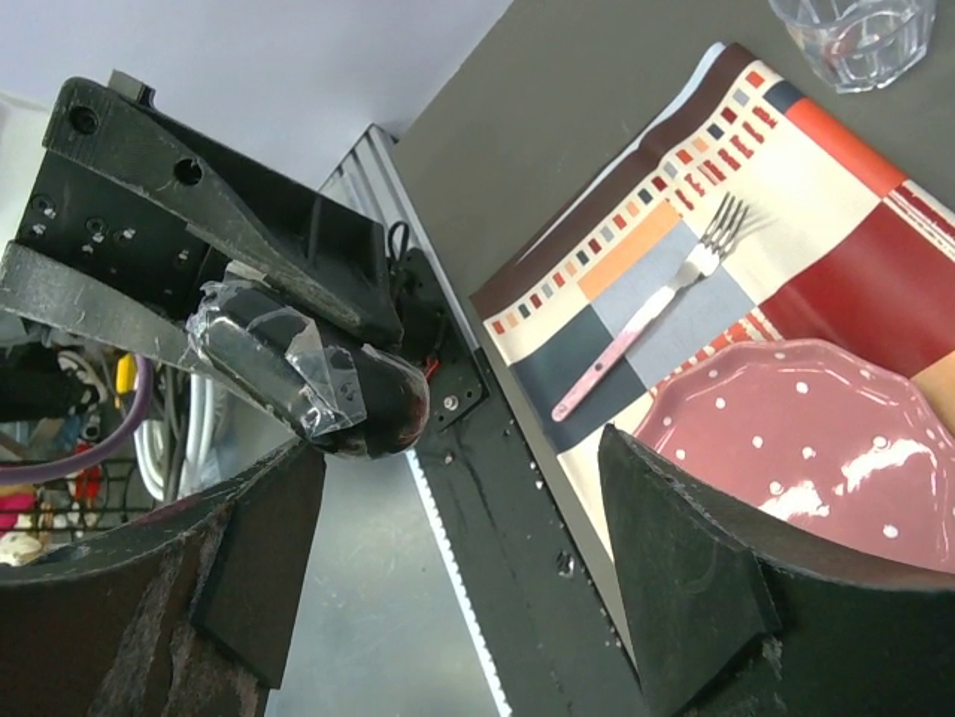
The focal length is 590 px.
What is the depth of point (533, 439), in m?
0.501
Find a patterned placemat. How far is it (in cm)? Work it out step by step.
Position in the image: (843, 260)
Edges: (533, 404), (920, 190)
Apparent span = √((920 − 533)² + (404 − 190)²) = 442 px
Real span ≈ 30.1 cm
Depth = focal length × real span ÷ apparent span = 590 × 30.1 ÷ 442 = 40.2 cm
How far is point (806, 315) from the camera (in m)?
0.379
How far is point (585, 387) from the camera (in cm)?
47.0
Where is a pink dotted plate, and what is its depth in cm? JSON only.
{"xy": [800, 429], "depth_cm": 36.3}
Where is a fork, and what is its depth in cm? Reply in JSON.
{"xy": [718, 239], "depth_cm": 42.3}
